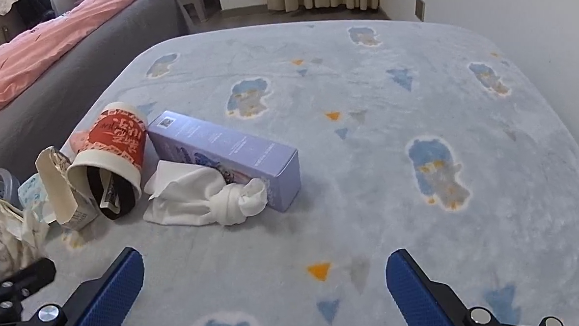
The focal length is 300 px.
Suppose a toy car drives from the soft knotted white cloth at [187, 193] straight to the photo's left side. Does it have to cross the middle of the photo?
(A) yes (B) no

B

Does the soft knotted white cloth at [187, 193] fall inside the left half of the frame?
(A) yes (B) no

A

